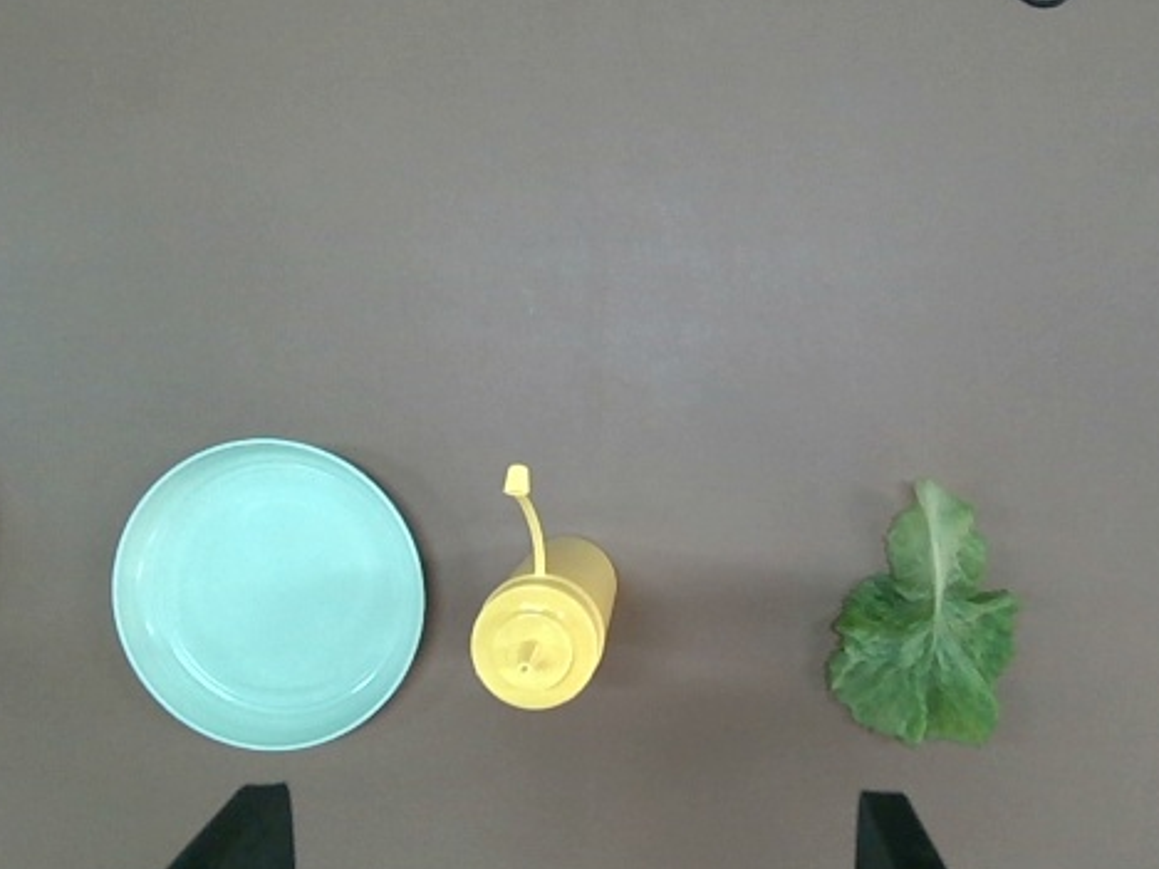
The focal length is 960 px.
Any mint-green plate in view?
Yep.
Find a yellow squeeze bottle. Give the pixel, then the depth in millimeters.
column 543, row 637, 448 mm
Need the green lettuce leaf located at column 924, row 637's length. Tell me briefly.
Probably 160 mm.
